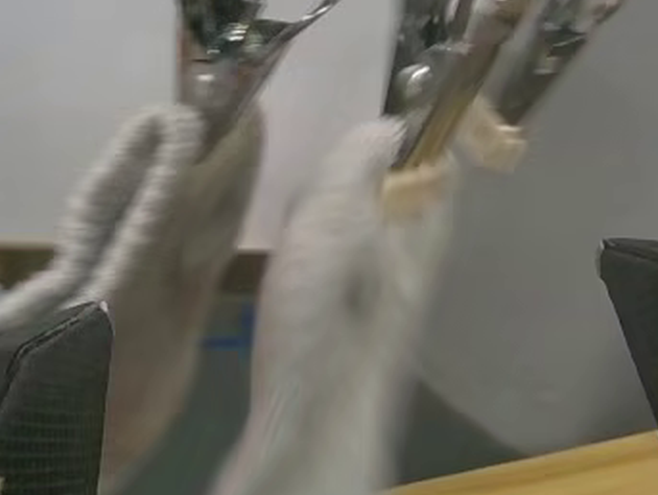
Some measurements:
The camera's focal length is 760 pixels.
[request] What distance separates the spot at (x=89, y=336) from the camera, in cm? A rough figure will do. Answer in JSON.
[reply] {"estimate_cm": 10}
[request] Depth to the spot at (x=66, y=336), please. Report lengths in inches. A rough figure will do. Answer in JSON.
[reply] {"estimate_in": 4}
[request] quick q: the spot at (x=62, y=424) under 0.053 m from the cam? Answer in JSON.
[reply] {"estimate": false}
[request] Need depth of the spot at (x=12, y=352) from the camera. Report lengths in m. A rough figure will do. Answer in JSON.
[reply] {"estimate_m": 0.08}
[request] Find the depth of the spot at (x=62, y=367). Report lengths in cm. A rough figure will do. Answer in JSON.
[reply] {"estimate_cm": 9}
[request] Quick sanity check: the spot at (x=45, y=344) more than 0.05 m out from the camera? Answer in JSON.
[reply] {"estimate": true}
